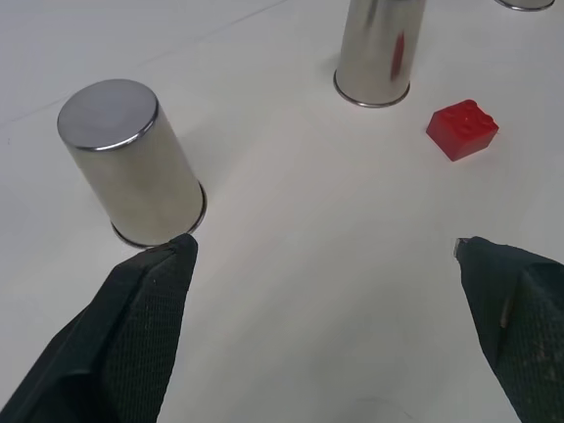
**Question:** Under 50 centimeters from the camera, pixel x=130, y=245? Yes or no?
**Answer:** Yes.

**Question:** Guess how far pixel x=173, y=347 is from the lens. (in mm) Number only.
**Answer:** 86

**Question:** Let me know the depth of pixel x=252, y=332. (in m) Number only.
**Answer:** 0.19

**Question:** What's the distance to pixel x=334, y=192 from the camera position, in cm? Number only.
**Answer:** 24

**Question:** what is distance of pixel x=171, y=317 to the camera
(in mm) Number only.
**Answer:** 85

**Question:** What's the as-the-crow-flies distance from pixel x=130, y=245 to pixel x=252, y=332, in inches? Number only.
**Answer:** 4

